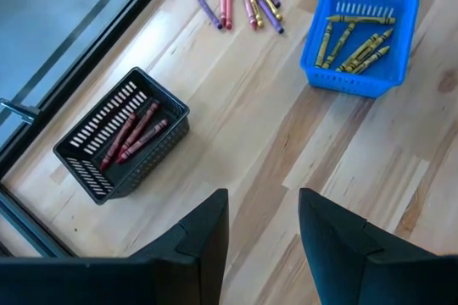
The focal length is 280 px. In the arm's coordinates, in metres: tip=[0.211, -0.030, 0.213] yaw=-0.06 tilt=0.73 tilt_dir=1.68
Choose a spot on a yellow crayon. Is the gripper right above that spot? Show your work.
Yellow crayon: at (343, 38)
Where the gripper would land: (279, 240)
Error right in the image ≈ 0.100 m
Error up in the image ≈ 0.263 m
Image right, in the arm's axes = (cos(yaw), sin(yaw)) = (cos(-0.06), sin(-0.06)) = (0.998, -0.060)
Image up, in the arm's axes = (-sin(yaw), cos(yaw)) = (0.060, 0.998)
Move = error right · image right + error up · image up = 0.100 · (0.998, -0.060) + 0.263 · (0.060, 0.998) = (0.116, 0.256) m
Goal = tip + move = (0.211, -0.030) + (0.116, 0.256) = (0.327, 0.226) m
Distance to move = √(0.116² + 0.256²) = 0.281 m
Lined up (within 0.02 m)? 0.281 ≥ 0.02, so no
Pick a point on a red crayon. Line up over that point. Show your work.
Red crayon: at (138, 145)
Where the gripper would land: (279, 240)
Error right in the image ≈ -0.187 m
Error up in the image ≈ 0.126 m
Image right, in the arm's axes = (cos(yaw), sin(yaw)) = (cos(-0.06), sin(-0.06)) = (0.998, -0.060)
Image up, in the arm's axes = (-sin(yaw), cos(yaw)) = (0.060, 0.998)
Move = error right · image right + error up · image up = -0.187 · (0.998, -0.060) + 0.126 · (0.060, 0.998) = (-0.179, 0.137) m
Goal = tip + move = (0.211, -0.030) + (-0.179, 0.137) = (0.032, 0.107) m
Distance to move = √((-0.179)² + 0.137²) = 0.225 m
Lined up before moving (within 0.02 m)? 0.225 ≥ 0.02, so no
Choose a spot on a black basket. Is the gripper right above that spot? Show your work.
Black basket: at (81, 148)
Where the gripper would land: (279, 240)
Error right in the image ≈ -0.260 m
Error up in the image ≈ 0.119 m
Image right, in the arm's axes = (cos(yaw), sin(yaw)) = (cos(-0.06), sin(-0.06)) = (0.998, -0.060)
Image up, in the arm's axes = (-sin(yaw), cos(yaw)) = (0.060, 0.998)
Move = error right · image right + error up · image up = -0.260 · (0.998, -0.060) + 0.119 · (0.060, 0.998) = (-0.252, 0.134) m
Goal = tip + move = (0.211, -0.030) + (-0.252, 0.134) = (-0.041, 0.104) m
Distance to move = √((-0.252)² + 0.134²) = 0.285 m
Lined up (within 0.02 m)? 0.285 ≥ 0.02, so no
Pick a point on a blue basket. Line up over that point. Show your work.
Blue basket: at (370, 84)
Where the gripper would land: (279, 240)
Error right in the image ≈ 0.111 m
Error up in the image ≈ 0.166 m
Image right, in the arm's axes = (cos(yaw), sin(yaw)) = (cos(-0.06), sin(-0.06)) = (0.998, -0.060)
Image up, in the arm's axes = (-sin(yaw), cos(yaw)) = (0.060, 0.998)
Move = error right · image right + error up · image up = 0.111 · (0.998, -0.060) + 0.166 · (0.060, 0.998) = (0.121, 0.159) m
Goal = tip + move = (0.211, -0.030) + (0.121, 0.159) = (0.332, 0.129) m
Distance to move = √(0.121² + 0.159²) = 0.200 m
Lined up before moving (within 0.02 m)? 0.200 ≥ 0.02, so no
